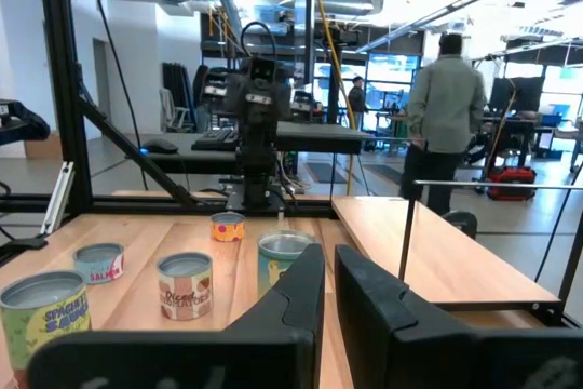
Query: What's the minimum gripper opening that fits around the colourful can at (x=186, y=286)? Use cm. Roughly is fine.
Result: 6 centimeters.
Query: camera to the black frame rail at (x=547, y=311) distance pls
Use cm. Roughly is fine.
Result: 40 centimeters.
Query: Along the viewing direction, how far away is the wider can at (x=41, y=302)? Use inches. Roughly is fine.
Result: 12 inches.
